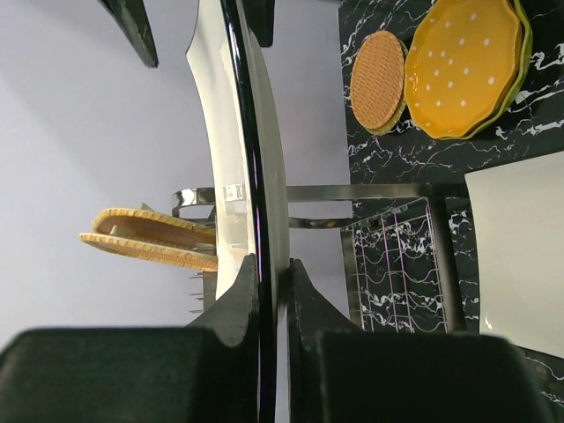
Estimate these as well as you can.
Comparing how far the spot at (310, 295) and the spot at (100, 241) are from the camera, the farther is the spot at (100, 241).
Comparing how far the spot at (101, 271) and the spot at (543, 73) are from the camera, the farther is the spot at (101, 271).
Comparing how far the spot at (241, 322) and the spot at (425, 176) are from the camera, the farther is the spot at (425, 176).
In camera coordinates, the spot at (65, 301) has a depth of 641 mm.
The actual distance between the spot at (543, 73) and the spot at (310, 295) is close to 460 mm.
A string stretched from the spot at (100, 241) to the spot at (425, 176) would measure 503 mm.
